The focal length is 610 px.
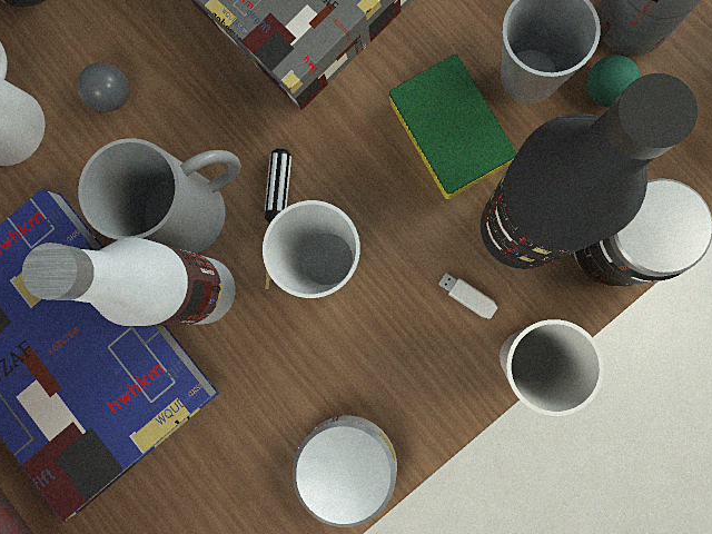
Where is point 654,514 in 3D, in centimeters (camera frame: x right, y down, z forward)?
(61.0, 50.6, 123.2)

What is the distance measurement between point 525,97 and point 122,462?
18.20 inches

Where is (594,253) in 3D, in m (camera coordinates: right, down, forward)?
(0.183, -0.011, 0.465)

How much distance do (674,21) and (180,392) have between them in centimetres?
50.0

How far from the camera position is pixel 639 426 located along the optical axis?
1.249 m

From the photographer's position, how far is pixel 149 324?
0.429 m

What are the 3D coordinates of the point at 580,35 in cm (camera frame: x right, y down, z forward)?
(17.8, -18.4, 48.0)

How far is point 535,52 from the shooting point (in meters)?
0.541

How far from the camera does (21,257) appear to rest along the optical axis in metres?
0.549

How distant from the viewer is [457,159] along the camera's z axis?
0.514m

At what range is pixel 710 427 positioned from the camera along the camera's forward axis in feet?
4.051

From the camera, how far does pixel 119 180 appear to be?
507 millimetres

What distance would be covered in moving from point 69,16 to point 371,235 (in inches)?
14.03

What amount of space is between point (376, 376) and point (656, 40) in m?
0.369

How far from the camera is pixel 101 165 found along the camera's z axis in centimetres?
47.3

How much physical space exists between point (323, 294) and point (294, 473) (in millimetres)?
156

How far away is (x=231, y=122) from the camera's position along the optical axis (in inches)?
22.33
